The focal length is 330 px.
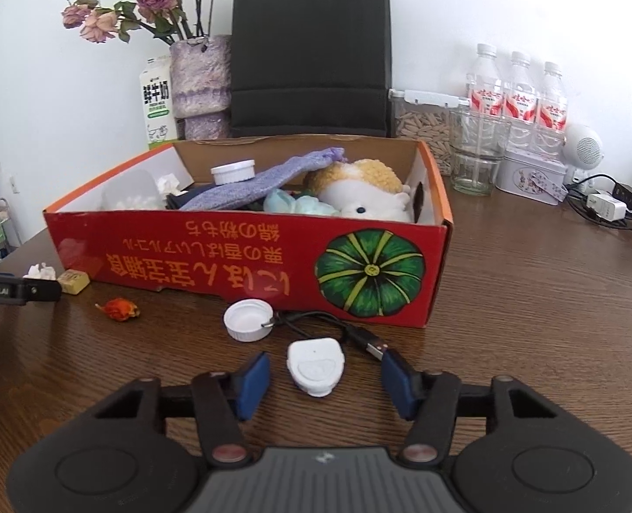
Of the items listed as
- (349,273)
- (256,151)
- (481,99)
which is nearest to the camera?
(349,273)

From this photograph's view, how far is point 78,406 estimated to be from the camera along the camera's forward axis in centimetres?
13.7

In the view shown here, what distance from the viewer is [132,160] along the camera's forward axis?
335mm

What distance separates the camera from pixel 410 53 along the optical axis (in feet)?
1.54

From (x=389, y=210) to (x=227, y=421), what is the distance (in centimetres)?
19.8

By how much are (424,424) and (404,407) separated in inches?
1.22

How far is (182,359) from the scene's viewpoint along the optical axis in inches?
6.82

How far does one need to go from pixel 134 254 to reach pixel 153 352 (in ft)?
0.25

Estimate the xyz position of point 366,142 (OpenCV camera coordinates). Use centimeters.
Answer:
(5.6, -13.0, 35.1)

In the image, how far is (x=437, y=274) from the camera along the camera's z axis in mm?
169

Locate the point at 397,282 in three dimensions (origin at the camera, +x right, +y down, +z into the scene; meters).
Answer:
(0.044, 0.014, 0.172)

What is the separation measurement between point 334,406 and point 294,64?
0.47 metres

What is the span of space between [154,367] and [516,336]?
8.95 inches

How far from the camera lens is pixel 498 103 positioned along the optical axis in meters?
0.42

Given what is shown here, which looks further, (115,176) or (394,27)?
(394,27)

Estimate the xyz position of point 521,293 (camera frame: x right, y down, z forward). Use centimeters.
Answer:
(16.0, 2.6, 21.6)

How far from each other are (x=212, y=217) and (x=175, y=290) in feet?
0.28

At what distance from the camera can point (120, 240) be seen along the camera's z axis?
0.20 metres

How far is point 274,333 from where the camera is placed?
7.50 inches

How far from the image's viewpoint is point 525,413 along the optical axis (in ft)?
0.22

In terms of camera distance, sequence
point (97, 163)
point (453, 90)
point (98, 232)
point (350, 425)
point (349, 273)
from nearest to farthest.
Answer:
point (350, 425) → point (349, 273) → point (98, 232) → point (453, 90) → point (97, 163)

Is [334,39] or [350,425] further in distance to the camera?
[334,39]

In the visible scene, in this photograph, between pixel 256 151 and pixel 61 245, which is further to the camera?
pixel 256 151
